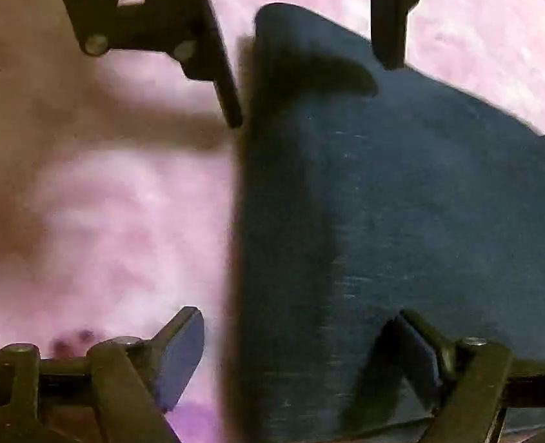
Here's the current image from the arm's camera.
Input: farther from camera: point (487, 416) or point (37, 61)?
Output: point (37, 61)
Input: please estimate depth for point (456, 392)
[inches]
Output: 3.0
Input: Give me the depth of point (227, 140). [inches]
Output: 6.5
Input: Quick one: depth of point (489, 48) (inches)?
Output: 14.4
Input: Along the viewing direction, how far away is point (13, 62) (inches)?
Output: 5.2
